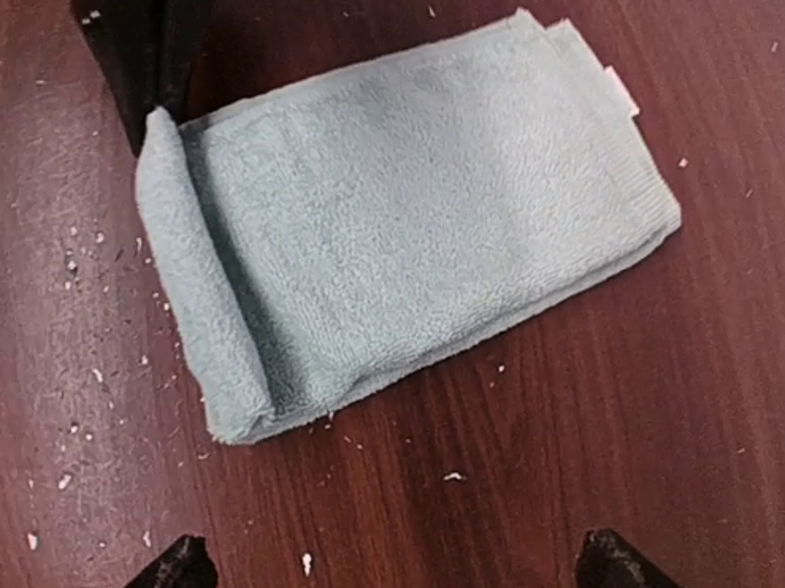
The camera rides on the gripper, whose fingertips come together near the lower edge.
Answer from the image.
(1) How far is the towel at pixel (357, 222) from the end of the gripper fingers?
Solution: 5.4 in.
